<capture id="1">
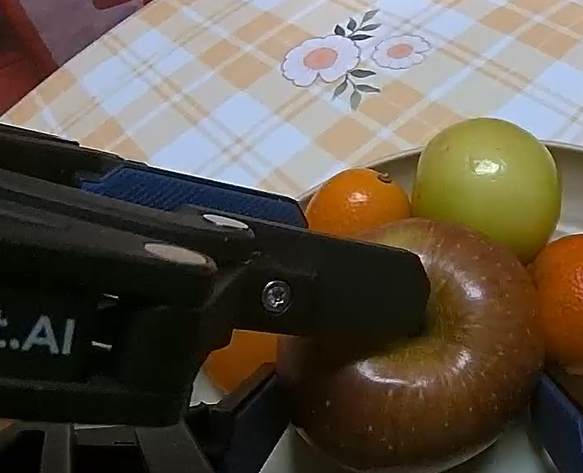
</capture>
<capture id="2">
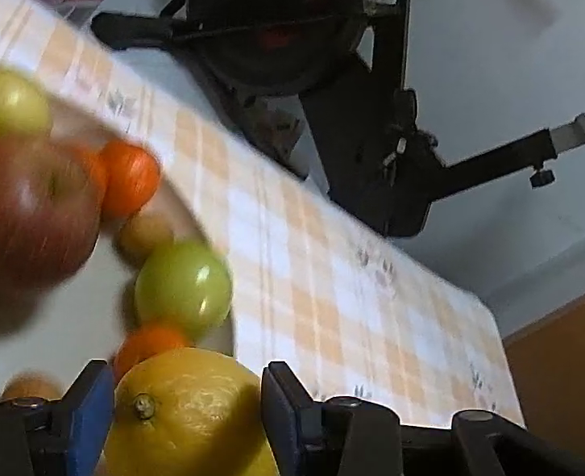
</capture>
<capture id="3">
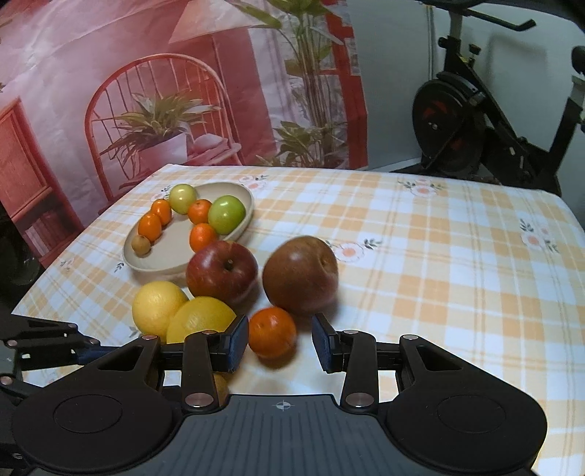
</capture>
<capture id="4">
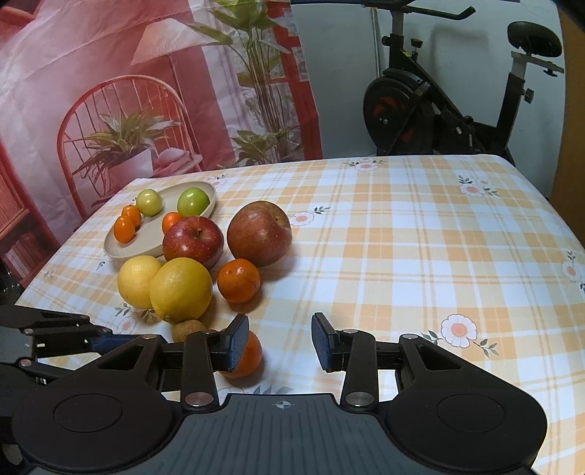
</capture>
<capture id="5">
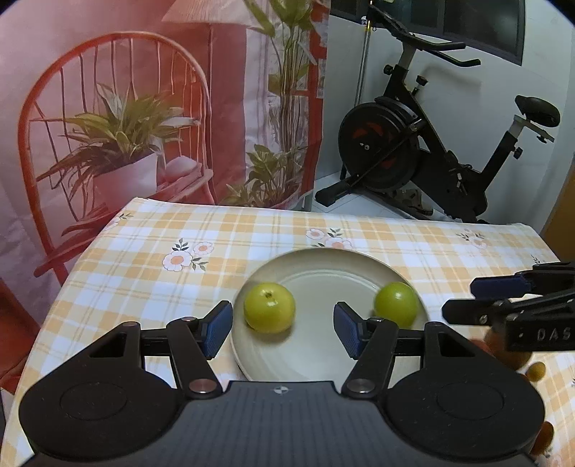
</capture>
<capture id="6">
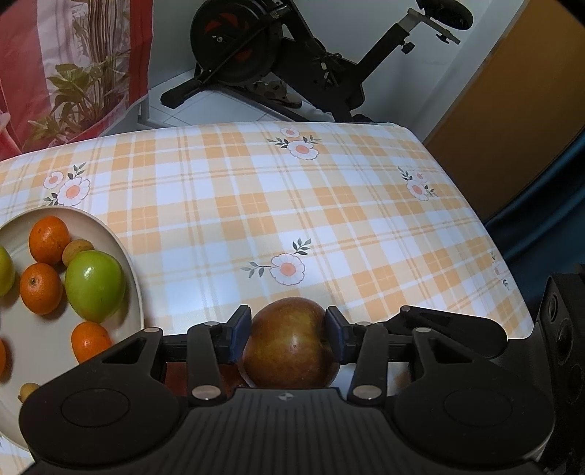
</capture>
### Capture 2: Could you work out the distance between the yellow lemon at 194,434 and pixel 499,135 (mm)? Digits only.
1435

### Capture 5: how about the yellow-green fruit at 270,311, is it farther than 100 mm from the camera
Yes

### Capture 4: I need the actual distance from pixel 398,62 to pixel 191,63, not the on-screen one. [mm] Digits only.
906

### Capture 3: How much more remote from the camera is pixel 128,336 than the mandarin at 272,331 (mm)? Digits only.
61

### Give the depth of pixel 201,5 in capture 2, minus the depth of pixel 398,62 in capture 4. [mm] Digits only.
484

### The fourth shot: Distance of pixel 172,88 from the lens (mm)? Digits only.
656

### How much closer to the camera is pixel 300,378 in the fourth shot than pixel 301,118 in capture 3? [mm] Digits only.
635

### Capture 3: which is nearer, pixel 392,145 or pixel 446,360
pixel 446,360

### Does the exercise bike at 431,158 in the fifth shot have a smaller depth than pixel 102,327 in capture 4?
No

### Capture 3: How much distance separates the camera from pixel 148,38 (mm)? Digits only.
473

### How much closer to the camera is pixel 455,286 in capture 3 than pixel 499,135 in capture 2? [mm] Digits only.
1221

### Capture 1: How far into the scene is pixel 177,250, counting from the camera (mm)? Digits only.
68

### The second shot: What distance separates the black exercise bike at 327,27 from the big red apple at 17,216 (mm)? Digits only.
1191

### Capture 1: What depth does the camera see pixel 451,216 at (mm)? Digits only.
165

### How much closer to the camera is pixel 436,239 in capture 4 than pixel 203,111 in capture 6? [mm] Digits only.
825

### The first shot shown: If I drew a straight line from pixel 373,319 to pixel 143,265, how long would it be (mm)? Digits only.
64

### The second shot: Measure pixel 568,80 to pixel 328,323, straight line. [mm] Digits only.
1205

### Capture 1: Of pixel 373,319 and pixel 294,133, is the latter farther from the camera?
Yes

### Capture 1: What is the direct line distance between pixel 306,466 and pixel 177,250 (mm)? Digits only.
126

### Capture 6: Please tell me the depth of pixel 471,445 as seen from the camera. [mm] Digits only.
35

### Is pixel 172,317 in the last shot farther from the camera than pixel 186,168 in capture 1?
No

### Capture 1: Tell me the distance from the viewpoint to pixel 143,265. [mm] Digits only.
62

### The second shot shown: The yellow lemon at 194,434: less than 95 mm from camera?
No

